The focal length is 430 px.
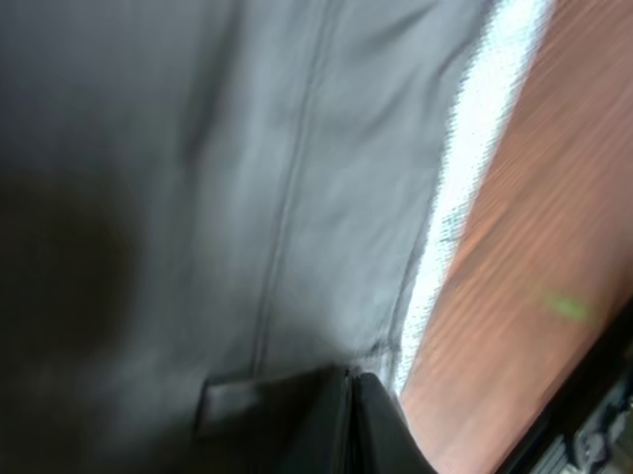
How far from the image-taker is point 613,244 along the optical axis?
0.28m

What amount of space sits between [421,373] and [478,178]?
0.10 metres

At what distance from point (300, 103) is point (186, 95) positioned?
0.03 metres

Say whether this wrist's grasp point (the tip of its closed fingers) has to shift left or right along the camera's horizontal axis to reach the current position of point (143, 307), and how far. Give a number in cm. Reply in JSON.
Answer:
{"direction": "left", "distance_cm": 5.5}

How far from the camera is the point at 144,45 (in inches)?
3.98

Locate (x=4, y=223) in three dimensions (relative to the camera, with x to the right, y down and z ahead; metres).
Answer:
(-0.068, -0.003, 0.100)

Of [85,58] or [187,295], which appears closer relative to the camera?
[85,58]

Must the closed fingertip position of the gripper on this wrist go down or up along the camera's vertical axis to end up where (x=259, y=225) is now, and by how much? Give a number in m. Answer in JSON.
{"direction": "up", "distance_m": 0.037}

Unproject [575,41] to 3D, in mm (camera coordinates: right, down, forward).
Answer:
(117, -89, 183)

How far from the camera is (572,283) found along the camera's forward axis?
0.26 m

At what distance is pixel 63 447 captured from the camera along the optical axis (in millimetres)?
122

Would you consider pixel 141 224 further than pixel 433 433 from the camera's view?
No

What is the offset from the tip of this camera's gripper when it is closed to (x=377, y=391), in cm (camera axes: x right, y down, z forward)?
(0.4, -0.5, -1.6)

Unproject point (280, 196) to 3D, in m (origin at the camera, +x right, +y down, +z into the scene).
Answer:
(-0.011, -0.012, 0.132)

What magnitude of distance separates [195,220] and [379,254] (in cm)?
6.9

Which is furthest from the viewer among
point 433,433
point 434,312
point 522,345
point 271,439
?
point 522,345

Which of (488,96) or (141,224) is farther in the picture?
(488,96)

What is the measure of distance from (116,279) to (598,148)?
0.24 meters

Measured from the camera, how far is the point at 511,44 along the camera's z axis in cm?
16.1

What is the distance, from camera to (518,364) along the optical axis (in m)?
0.26

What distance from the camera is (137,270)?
117 mm

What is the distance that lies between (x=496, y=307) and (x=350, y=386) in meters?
0.17

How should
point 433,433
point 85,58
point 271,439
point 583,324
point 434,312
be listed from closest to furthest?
point 85,58 → point 271,439 → point 434,312 → point 433,433 → point 583,324

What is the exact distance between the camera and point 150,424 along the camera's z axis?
0.13m

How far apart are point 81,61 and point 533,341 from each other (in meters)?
0.27

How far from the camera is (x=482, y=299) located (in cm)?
21.1

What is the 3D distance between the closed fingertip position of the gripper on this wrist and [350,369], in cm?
7.7
